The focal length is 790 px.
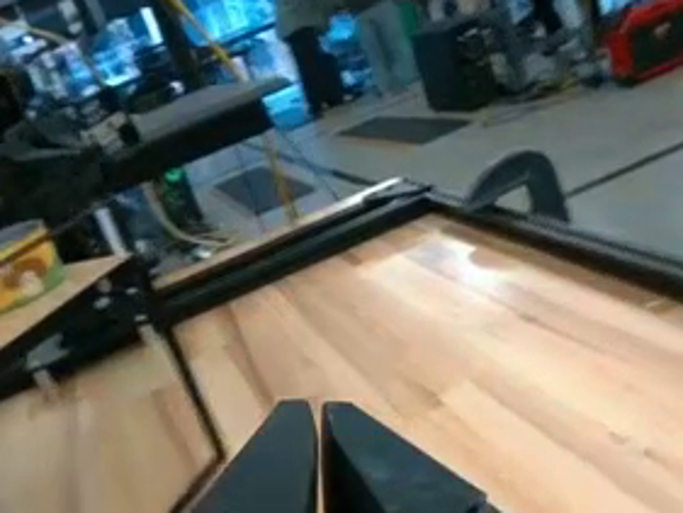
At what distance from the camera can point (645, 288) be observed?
0.533 metres

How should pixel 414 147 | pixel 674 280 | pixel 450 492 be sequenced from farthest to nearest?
pixel 414 147
pixel 674 280
pixel 450 492

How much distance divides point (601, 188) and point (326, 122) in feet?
11.249

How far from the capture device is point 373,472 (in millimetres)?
81

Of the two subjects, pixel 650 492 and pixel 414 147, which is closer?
pixel 650 492

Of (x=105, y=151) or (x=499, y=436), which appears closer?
(x=499, y=436)

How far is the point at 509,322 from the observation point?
0.550m

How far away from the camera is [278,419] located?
9.7cm

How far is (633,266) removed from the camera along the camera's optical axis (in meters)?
0.543

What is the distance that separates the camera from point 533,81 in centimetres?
525.9

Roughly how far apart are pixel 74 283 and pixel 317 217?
0.497 m

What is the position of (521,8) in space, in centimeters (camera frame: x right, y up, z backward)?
(113.0, 158.5, -531.9)

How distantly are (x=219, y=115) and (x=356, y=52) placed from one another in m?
5.138

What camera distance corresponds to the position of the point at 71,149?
0.531 metres

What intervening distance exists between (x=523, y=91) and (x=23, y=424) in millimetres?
4975

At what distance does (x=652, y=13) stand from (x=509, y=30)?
939mm

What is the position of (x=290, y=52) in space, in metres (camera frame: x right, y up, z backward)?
(-0.399, 1.509, -5.941)

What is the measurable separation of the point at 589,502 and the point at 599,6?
5.082 m

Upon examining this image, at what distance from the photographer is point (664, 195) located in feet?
9.892

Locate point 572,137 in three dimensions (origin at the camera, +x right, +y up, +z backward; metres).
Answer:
(1.118, 0.580, -4.081)

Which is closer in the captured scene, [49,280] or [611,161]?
[49,280]

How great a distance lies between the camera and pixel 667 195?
3.007 meters

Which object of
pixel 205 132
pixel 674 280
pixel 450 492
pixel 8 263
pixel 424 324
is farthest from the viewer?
pixel 205 132
